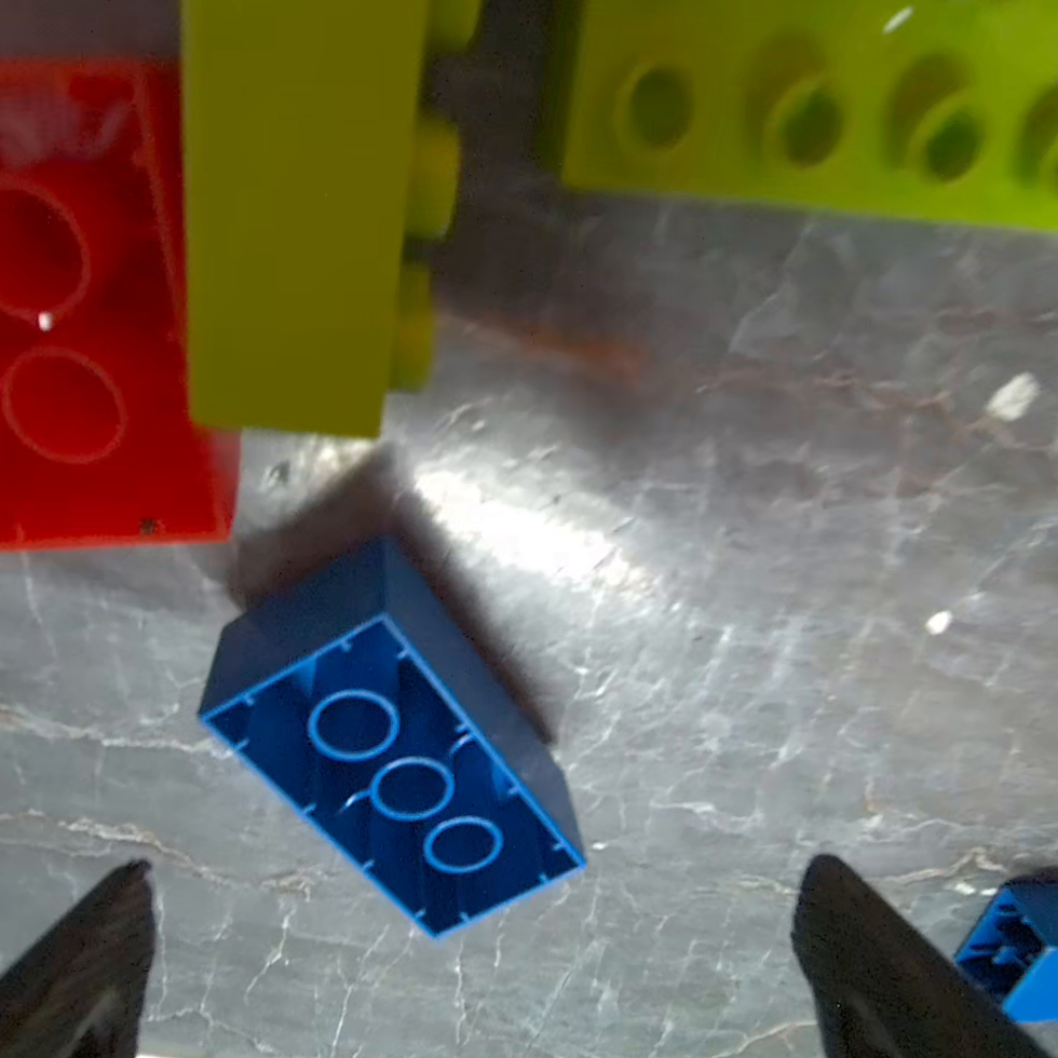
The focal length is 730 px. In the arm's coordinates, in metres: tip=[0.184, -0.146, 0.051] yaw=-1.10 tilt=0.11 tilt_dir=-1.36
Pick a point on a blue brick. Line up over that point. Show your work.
Blue brick: pixel (357, 700)
Spot straight below the gripper: (452, 748)
Gap right in the picture ≈ -0.014 m
Gap up in the picture ≈ 0.007 m
Picture right, in the arm's axes = (cos(yaw), sin(yaw)) = (cos(-1.10), sin(-1.10)) = (0.454, -0.891)
Picture up, in the arm's axes = (-sin(yaw), cos(yaw)) = (0.891, 0.454)
Move = gap right × picture right + gap up × picture up = -0.014 × (0.454, -0.891) + 0.007 × (0.891, 0.454) = (0.000, 0.016) m
New position = tip + move = (0.184, -0.146) + (0.000, 0.016) = (0.184, -0.130) m
Length of the move = √(0.000² + 0.016²) = 0.016 m
Already lined up (within 0.02 m)? 0.016 < 0.02, so yes
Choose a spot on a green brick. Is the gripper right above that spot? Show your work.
Green brick: pixel (862, 29)
Spot straight below the gripper: (452, 748)
Gap right in the picture ≈ 0.042 m
Gap up in the picture ≈ 0.092 m
Picture right, in the arm's axes = (cos(yaw), sin(yaw)) = (cos(-1.10), sin(-1.10)) = (0.454, -0.891)
Picture up, in the arm's axes = (-sin(yaw), cos(yaw)) = (0.891, 0.454)
Move = gap right × picture right + gap up × picture up = 0.042 × (0.454, -0.891) + 0.092 × (0.891, 0.454) = (0.101, 0.004) m
New position = tip + move = (0.184, -0.146) + (0.101, 0.004) = (0.285, -0.142) m
Length of the move = √(0.101² + 0.004²) = 0.101 m
Lined up (within 0.02 m)? 0.101 ≥ 0.02, so no
